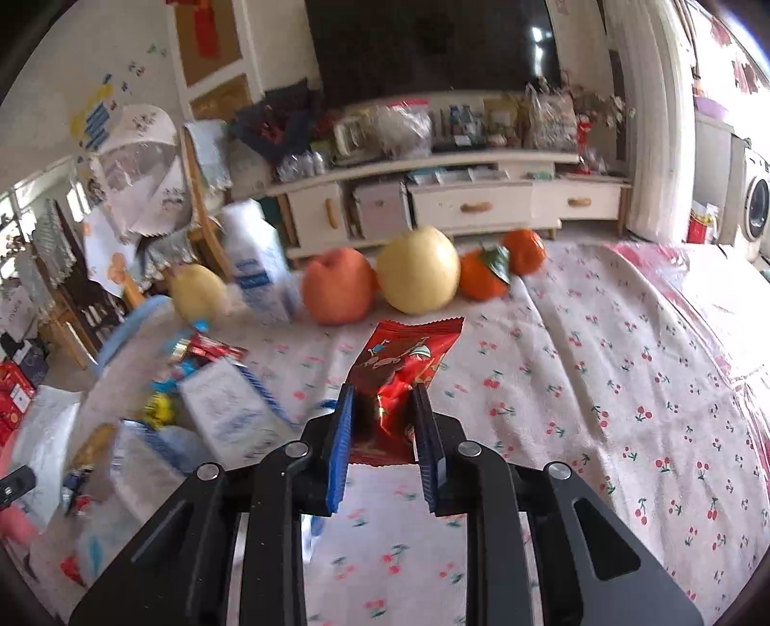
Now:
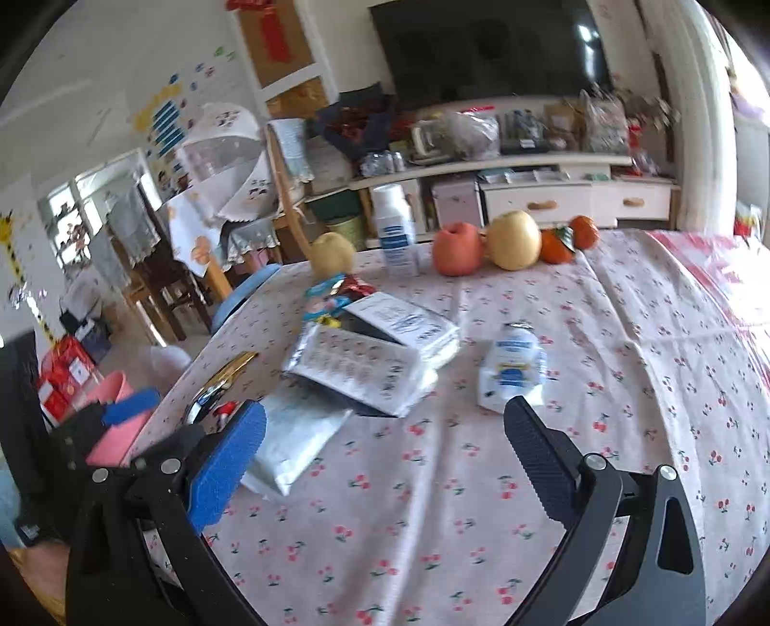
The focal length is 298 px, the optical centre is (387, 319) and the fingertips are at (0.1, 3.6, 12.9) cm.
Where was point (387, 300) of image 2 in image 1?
[226, 376]
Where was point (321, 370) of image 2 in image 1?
[134, 492]
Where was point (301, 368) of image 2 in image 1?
[119, 482]
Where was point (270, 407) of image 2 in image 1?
[108, 518]
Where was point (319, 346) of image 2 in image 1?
[133, 457]
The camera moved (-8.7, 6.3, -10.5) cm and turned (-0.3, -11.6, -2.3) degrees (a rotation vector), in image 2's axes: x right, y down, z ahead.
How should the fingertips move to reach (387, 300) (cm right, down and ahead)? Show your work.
In image 1: (226, 376)
Lens distortion: too large to triangulate
Depth by eye ≈ 34.2 cm
Right of the camera = (x - centre x) * depth / focal length = (387 - 387) * 34.2 / 298 = 0.0 cm
Down from the camera = (y - centre y) * depth / focal length = (300 - 319) * 34.2 / 298 = -2.2 cm
From the fingertips = (right, down, depth) - fingertips = (0.0, -2.2, 34.2) - (0.1, 3.6, 12.9) = (-0.1, -5.8, 21.3) cm
Would closing now pinch that exact spot? no
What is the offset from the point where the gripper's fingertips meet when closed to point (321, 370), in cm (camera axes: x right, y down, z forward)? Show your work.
In image 1: (134, 492)
Lens distortion: too large to triangulate
Depth by eye ≈ 25.1 cm
Right of the camera ≈ -5.7 cm
Down from the camera ≈ 4.5 cm
From the fingertips = (right, down, depth) - fingertips = (-5.7, 4.5, 25.1) - (0.1, 3.6, 12.9) = (-5.8, 0.9, 12.2) cm
Would closing now pinch that exact spot? no
